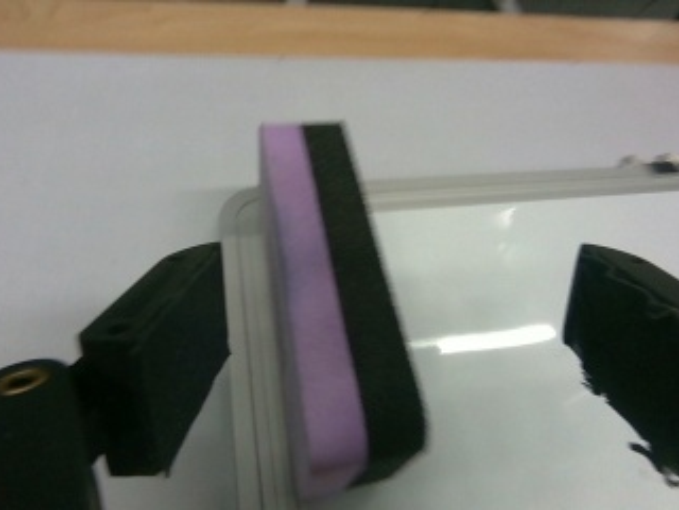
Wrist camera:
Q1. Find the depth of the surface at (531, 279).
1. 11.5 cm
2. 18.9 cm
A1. 2. 18.9 cm

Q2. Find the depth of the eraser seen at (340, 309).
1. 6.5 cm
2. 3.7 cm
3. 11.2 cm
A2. 3. 11.2 cm

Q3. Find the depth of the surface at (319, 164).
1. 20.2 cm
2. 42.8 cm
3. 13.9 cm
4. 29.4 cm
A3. 3. 13.9 cm

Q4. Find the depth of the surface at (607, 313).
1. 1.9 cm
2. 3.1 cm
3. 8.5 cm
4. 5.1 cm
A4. 3. 8.5 cm

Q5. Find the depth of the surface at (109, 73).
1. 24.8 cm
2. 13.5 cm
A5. 1. 24.8 cm

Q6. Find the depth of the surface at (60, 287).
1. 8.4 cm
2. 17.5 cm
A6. 2. 17.5 cm

